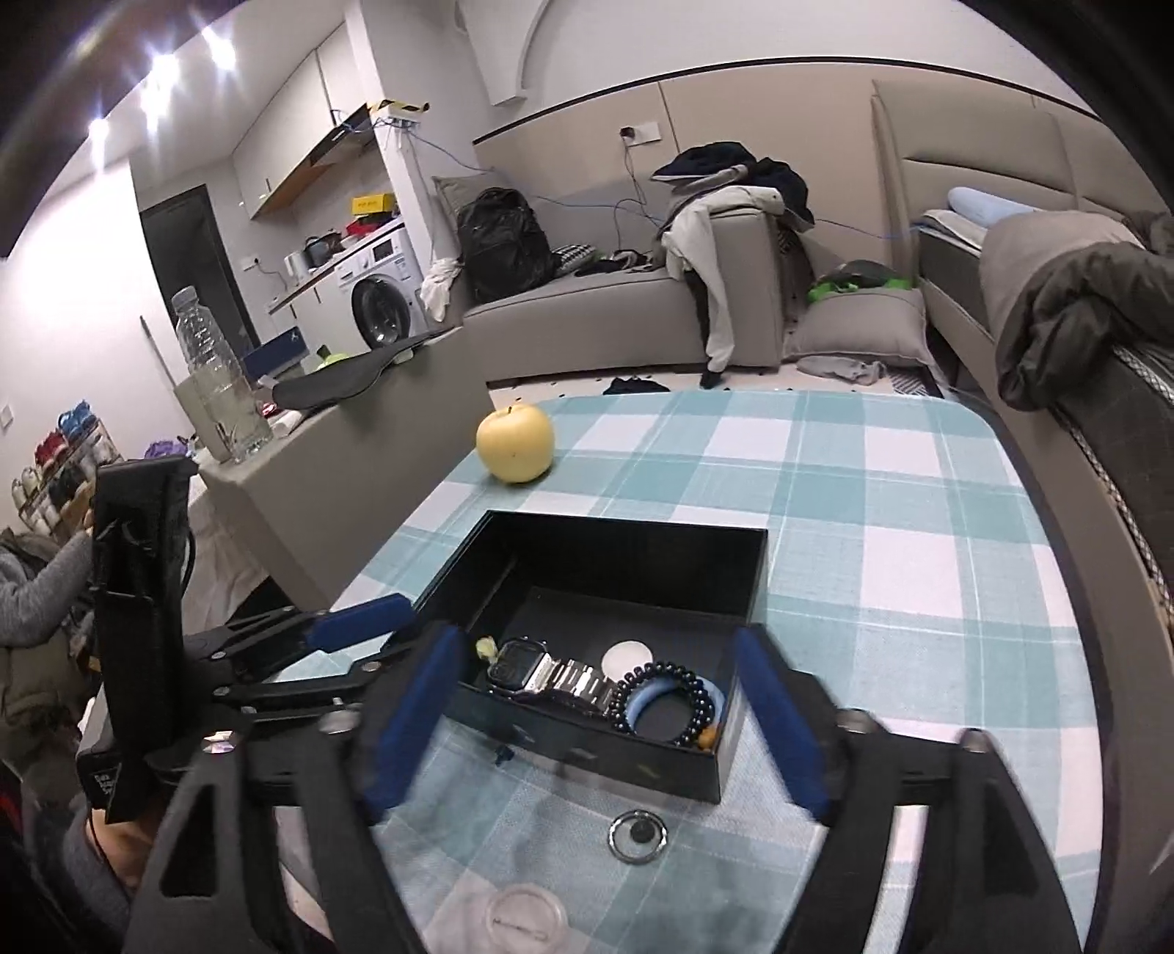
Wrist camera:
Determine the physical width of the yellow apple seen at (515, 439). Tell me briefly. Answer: Just about 7.3 centimetres.
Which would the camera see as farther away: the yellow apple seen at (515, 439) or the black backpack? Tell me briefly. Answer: The black backpack.
